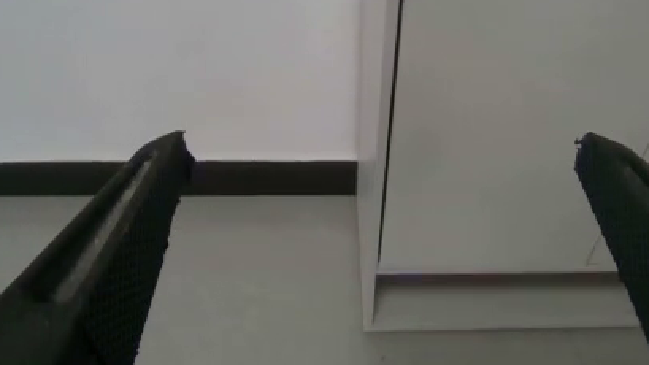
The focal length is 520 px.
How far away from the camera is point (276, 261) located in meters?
0.724

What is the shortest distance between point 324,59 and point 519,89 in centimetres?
31.3

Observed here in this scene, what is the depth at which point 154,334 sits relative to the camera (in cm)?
65.2

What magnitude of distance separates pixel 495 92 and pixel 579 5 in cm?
8.4

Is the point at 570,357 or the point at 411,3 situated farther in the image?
the point at 570,357

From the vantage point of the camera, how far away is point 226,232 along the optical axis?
2.483 feet

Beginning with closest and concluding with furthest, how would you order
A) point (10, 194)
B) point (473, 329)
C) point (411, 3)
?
point (411, 3) → point (473, 329) → point (10, 194)

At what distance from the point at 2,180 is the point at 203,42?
15.53 inches

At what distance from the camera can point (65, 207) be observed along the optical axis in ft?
2.579

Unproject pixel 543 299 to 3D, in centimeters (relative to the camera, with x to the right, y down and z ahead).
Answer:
(28.5, 15.1, 66.6)

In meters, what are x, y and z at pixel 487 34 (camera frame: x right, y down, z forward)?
(0.117, -0.107, 0.365)

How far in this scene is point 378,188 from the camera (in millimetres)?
468

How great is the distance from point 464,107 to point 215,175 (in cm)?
45.8

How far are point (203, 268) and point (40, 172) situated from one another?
11.39 inches

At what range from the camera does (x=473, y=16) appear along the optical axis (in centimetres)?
35.5

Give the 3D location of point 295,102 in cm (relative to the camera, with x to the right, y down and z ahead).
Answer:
(-3.8, -10.9, 69.8)

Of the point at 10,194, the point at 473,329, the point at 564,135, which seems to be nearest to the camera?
the point at 564,135

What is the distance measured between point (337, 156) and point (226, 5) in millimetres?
262

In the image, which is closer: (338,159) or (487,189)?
(487,189)

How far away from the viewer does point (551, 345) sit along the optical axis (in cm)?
64.3

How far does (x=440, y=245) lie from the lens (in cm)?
52.2

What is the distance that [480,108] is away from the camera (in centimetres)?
40.8

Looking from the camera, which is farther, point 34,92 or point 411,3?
point 34,92
